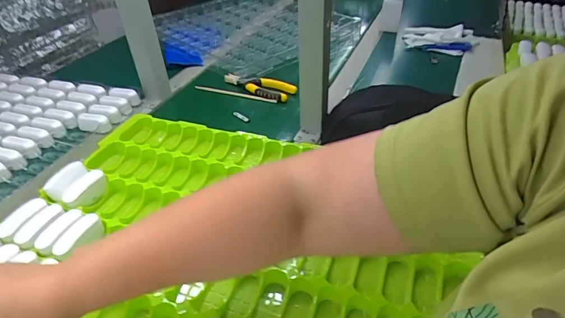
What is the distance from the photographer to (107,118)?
0.66m

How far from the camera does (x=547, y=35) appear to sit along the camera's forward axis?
117.6 cm

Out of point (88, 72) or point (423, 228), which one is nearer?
point (423, 228)

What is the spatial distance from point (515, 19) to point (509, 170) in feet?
4.00

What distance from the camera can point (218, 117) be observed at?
2.470ft

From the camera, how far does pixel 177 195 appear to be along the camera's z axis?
53.0 cm

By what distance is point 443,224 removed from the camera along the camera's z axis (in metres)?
0.26

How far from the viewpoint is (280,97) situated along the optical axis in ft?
2.44

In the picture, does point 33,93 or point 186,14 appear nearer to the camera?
point 33,93

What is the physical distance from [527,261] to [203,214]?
229mm

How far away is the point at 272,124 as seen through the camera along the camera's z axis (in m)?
0.76

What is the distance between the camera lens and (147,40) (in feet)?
2.30

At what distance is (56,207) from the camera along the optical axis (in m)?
0.49

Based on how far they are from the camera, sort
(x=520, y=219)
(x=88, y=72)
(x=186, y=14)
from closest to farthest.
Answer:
(x=520, y=219) → (x=88, y=72) → (x=186, y=14)

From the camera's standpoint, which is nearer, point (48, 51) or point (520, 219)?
point (520, 219)

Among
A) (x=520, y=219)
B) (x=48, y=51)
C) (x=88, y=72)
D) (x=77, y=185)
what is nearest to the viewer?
(x=520, y=219)

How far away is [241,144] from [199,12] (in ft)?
2.00

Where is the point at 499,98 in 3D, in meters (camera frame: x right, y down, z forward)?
(0.137, -0.038, 0.238)

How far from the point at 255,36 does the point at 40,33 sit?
0.63 meters

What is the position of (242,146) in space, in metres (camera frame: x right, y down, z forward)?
(-0.068, -0.020, 0.635)

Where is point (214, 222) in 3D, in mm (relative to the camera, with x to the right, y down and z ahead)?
(-56, 53, 313)

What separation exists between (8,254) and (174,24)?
733 millimetres

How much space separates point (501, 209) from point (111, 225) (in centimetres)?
44.1
